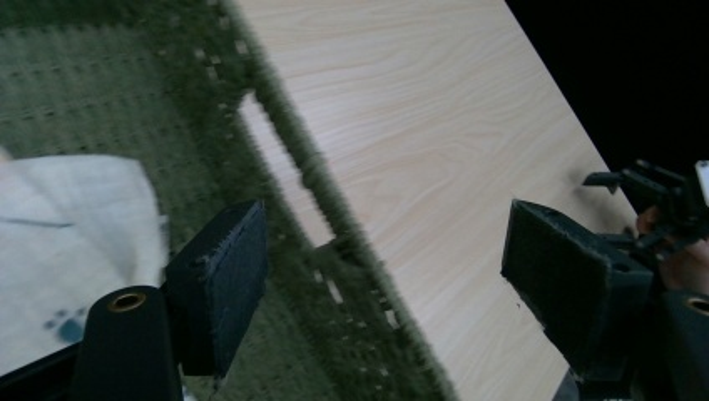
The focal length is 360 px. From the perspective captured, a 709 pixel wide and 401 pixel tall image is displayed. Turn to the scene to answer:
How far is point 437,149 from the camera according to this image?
0.372m

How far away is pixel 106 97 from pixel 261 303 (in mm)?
159

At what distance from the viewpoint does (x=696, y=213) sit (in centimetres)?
40.3

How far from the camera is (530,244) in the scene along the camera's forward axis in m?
0.088

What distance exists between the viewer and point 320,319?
0.691 feet

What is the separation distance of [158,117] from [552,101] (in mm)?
539

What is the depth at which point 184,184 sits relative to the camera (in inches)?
8.91

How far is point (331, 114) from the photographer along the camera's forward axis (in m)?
0.317

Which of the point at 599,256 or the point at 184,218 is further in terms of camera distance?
the point at 184,218

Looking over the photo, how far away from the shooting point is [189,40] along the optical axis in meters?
0.188

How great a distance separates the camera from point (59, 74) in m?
0.211

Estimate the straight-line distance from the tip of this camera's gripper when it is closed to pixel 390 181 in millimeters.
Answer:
215

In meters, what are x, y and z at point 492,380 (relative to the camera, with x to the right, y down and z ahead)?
(0.120, 0.155, 0.310)

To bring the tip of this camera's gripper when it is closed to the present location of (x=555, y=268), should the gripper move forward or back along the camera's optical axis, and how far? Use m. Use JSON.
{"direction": "back", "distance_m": 0.033}

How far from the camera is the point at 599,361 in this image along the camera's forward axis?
0.069 metres

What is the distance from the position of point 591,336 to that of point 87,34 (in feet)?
0.968

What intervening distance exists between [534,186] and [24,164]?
1.538ft

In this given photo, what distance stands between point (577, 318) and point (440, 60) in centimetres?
40.7

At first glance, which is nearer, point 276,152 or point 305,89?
point 276,152

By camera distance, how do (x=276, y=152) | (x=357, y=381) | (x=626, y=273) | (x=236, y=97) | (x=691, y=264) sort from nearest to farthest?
1. (x=626, y=273)
2. (x=236, y=97)
3. (x=357, y=381)
4. (x=276, y=152)
5. (x=691, y=264)

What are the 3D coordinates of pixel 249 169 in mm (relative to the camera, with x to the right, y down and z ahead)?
(-56, -16, 197)

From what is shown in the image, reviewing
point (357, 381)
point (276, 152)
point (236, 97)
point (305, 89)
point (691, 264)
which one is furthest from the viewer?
point (691, 264)

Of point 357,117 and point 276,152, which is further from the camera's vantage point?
point 357,117

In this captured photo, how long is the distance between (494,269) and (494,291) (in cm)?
2.2

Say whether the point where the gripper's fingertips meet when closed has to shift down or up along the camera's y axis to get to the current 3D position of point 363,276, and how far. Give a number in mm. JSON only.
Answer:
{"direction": "down", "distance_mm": 26}

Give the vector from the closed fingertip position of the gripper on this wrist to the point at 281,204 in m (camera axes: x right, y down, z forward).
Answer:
(-0.047, -0.004, 0.075)

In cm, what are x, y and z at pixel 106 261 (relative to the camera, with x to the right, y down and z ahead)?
(-12.7, 3.2, 18.6)
